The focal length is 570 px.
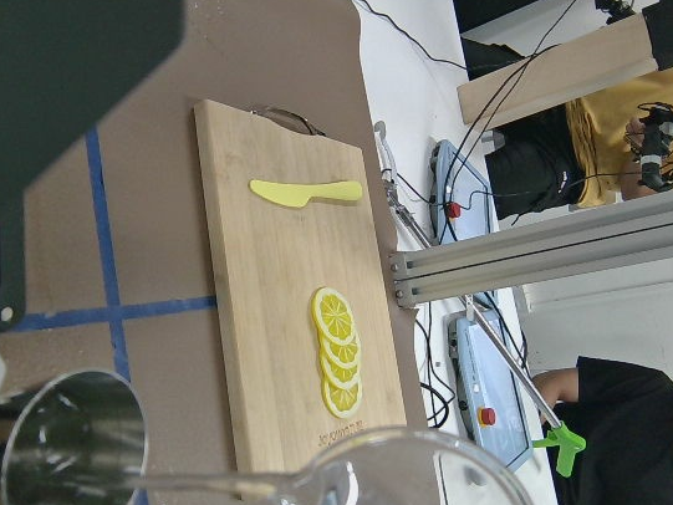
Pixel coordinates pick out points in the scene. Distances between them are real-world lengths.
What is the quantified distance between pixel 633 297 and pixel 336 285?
6.847ft

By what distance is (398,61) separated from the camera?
1.102m

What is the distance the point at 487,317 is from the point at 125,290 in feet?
2.711

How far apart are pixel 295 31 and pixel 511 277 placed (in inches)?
14.34

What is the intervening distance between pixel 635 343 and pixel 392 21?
1.795 metres

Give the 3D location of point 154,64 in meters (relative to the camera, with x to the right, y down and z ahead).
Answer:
(-0.028, -0.029, 0.089)

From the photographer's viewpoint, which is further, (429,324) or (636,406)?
(636,406)

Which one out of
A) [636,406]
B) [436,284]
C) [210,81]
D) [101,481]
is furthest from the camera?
[636,406]

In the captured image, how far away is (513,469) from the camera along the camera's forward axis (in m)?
1.049

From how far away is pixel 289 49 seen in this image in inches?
25.02

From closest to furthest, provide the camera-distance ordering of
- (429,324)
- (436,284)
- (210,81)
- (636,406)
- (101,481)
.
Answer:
(101,481) < (210,81) < (436,284) < (429,324) < (636,406)

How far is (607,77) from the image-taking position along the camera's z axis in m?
1.161

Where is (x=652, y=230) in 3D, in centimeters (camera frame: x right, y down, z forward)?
(29.8, -2.1, 53.6)

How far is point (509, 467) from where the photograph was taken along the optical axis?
103.2 centimetres

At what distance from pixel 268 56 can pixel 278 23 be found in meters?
0.054

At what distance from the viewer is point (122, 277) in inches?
16.10

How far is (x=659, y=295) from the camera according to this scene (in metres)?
2.231

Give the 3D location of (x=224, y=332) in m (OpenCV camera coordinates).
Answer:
(-0.090, 0.065, 0.466)

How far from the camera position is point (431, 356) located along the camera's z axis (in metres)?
0.948

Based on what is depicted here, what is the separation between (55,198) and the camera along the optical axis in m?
0.383

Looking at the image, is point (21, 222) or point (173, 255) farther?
point (173, 255)

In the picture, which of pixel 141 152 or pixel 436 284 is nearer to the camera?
pixel 141 152
